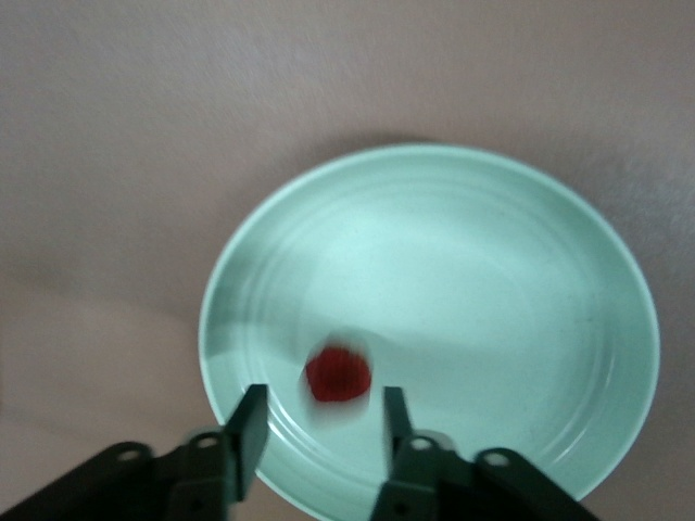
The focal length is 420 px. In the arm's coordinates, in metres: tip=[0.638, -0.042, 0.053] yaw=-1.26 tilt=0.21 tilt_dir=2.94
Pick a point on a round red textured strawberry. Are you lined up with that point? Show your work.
Round red textured strawberry: pixel (339, 375)
Where the gripper would land: (338, 368)
Gap right in the picture ≈ 0.000 m
Gap up in the picture ≈ -0.003 m
Picture right, in the arm's axes = (cos(yaw), sin(yaw)) = (cos(-1.26), sin(-1.26)) = (0.306, -0.952)
Picture up, in the arm's axes = (-sin(yaw), cos(yaw)) = (0.952, 0.306)
Move = gap right × picture right + gap up × picture up = 0.000 × (0.306, -0.952) + (-0.003) × (0.952, 0.306) = (-0.003, -0.001) m
New position = tip + move = (0.638, -0.042) + (-0.003, -0.001) = (0.635, -0.043) m
Length of the move = √((-0.003)² + (-0.001)²) = 0.003 m
Lined up (within 0.02 m)? 0.003 < 0.02, so yes
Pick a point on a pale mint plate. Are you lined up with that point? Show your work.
Pale mint plate: pixel (495, 301)
Where the gripper would land: (338, 368)
Gap right in the picture ≈ 0.072 m
Gap up in the picture ≈ 0.036 m
Picture right, in the arm's axes = (cos(yaw), sin(yaw)) = (cos(-1.26), sin(-1.26)) = (0.306, -0.952)
Picture up, in the arm's axes = (-sin(yaw), cos(yaw)) = (0.952, 0.306)
Move = gap right × picture right + gap up × picture up = 0.072 × (0.306, -0.952) + 0.036 × (0.952, 0.306) = (0.056, -0.058) m
New position = tip + move = (0.638, -0.042) + (0.056, -0.058) = (0.694, -0.100) m
Length of the move = √(0.056² + (-0.058)²) = 0.081 m
Lined up (within 0.02 m)? 0.081 ≥ 0.02, so no
